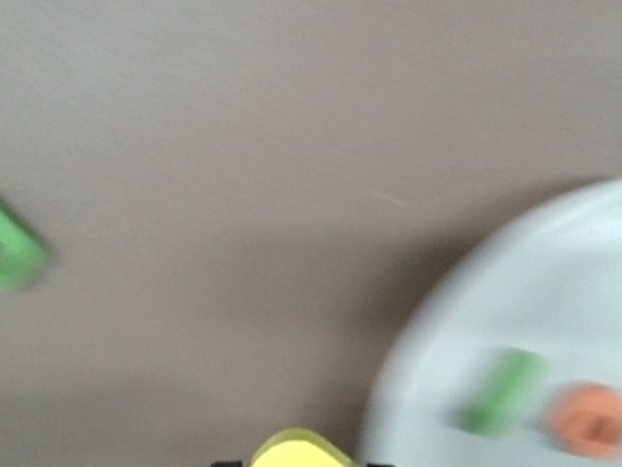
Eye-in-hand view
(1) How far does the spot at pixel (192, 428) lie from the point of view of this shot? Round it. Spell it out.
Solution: nine inches
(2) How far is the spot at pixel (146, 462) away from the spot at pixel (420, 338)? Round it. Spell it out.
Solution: four inches
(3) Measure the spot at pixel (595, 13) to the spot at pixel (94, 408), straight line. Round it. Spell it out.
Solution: eight inches
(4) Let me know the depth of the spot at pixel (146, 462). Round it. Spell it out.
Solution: nine inches
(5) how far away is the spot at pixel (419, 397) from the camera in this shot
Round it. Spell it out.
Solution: nine inches
